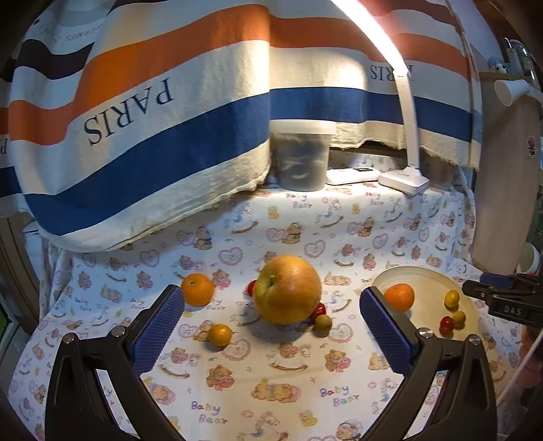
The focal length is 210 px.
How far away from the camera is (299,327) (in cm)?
24.9

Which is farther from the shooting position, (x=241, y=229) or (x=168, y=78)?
(x=241, y=229)

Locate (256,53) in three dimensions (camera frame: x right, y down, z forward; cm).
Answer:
(-1.7, -21.3, 18.9)

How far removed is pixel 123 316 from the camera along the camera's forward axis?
0.244 metres

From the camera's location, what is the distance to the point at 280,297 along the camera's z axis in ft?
0.705

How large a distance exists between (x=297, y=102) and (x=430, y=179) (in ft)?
1.150

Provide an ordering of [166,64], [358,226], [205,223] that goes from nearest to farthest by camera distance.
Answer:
[166,64] < [205,223] < [358,226]

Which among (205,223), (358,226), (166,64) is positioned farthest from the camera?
(358,226)

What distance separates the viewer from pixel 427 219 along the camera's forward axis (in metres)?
0.353

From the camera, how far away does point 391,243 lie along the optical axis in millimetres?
356

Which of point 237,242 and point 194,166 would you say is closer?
point 194,166

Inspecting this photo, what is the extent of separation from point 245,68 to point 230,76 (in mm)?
22

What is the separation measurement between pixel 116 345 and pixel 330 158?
0.432 m

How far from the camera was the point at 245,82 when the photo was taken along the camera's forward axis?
199 millimetres

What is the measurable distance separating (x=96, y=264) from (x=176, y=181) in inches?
9.06

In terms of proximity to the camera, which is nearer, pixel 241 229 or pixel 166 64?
pixel 166 64

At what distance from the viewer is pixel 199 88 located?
0.191 metres

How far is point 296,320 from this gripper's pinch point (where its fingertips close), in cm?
12.4

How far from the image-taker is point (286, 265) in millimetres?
232

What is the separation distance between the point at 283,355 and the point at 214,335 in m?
0.083

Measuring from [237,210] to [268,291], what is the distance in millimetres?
120

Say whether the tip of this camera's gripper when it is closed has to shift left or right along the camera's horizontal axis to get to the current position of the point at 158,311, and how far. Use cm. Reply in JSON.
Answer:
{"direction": "left", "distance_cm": 5.1}

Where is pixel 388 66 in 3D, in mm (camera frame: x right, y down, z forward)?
(252, -343, 291)

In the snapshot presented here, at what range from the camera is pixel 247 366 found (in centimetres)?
19.6

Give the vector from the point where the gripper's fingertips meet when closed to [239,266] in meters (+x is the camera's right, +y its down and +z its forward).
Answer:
(-0.048, 0.028, 0.188)

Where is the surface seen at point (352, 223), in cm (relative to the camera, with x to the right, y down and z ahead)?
(13.3, -0.6, 32.1)

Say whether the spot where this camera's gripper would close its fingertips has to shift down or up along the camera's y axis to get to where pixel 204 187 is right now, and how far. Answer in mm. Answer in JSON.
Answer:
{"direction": "up", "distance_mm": 81}
